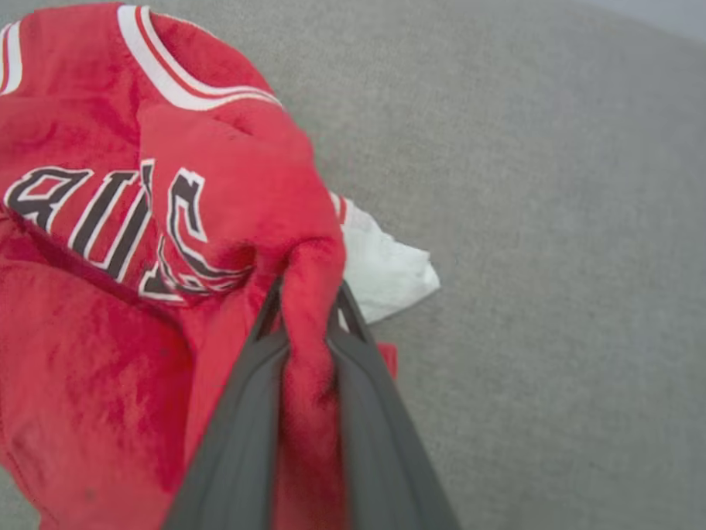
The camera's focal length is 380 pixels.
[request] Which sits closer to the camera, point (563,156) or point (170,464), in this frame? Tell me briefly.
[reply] In the depth comparison of point (563,156) and point (170,464), the closer one is point (170,464).
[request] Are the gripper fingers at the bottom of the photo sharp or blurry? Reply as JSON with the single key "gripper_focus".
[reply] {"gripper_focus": "blurry"}
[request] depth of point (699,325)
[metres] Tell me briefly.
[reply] Measured from the camera, point (699,325) is 0.213 m away.
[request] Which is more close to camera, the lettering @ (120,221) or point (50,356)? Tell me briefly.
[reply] Depth-wise, of the lettering @ (120,221) and point (50,356), the nearer is point (50,356).
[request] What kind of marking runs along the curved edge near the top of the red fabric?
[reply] It has white bands with a thin red stripe between them.
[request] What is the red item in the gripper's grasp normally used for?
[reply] It is normally worn as clothing.
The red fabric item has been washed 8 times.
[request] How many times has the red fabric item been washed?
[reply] The red fabric item has been washed 8 times.
